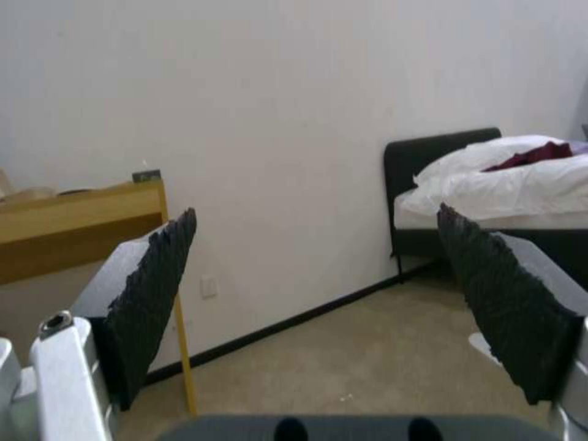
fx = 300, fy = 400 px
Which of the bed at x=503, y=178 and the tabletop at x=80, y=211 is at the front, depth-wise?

the tabletop

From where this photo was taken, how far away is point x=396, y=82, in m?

2.24 meters

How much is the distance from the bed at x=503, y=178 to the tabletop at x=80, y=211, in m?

1.89 meters

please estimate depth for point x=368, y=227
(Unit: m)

2.16 meters

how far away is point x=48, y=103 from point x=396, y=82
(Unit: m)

2.14 meters

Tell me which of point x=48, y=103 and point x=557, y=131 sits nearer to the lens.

point x=48, y=103

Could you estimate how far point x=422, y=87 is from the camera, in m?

2.34 meters

